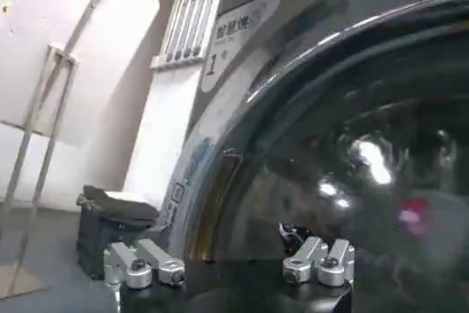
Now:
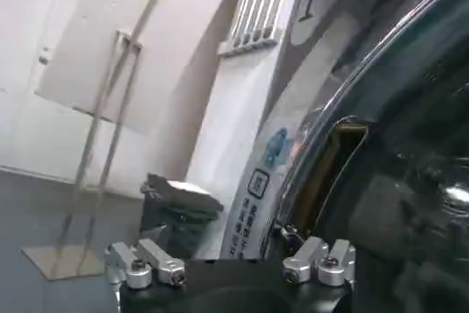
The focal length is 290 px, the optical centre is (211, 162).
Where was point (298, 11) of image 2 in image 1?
[204, 64]
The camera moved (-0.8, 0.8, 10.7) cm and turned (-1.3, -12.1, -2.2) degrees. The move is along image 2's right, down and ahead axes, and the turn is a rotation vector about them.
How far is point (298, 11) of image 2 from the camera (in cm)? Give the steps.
In image 1: (204, 64)
Lens distortion: small
With the camera's turn undone = (204, 64) rotated by (1.3, 12.1, 2.2) degrees = (270, 56)
Disparity in y = 56 - 11 = 45 px
Pixels from centre = 56 - 162 = -106 px
Depth = (focal length · move down - pixels from centre · move ahead) / disparity = (290 · 0.8 - (-106) · 10.7) / 45 = (232 - (-1134.2)) / 45 = 1366.2 / 45 = 30.4 cm
